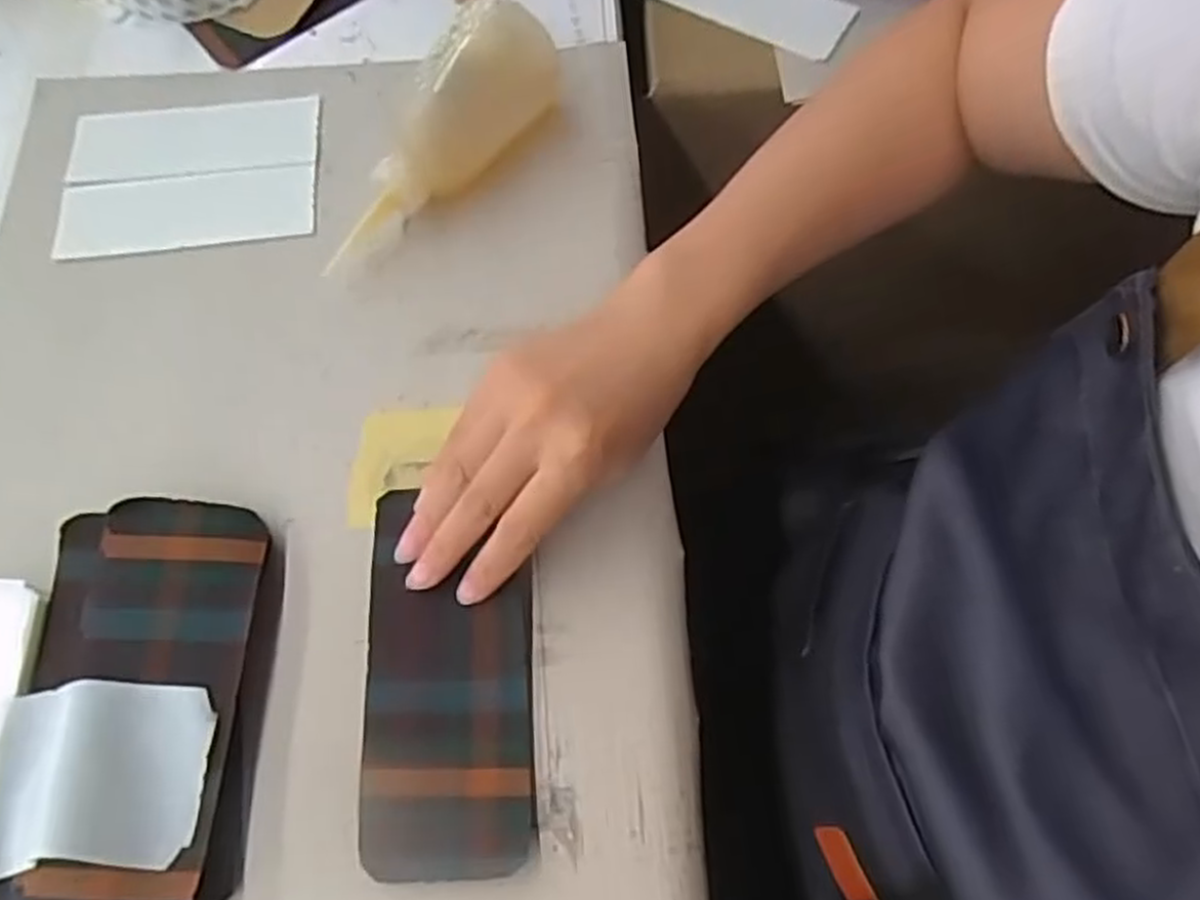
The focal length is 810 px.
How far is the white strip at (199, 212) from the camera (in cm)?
46.6
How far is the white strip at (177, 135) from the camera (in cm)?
48.1
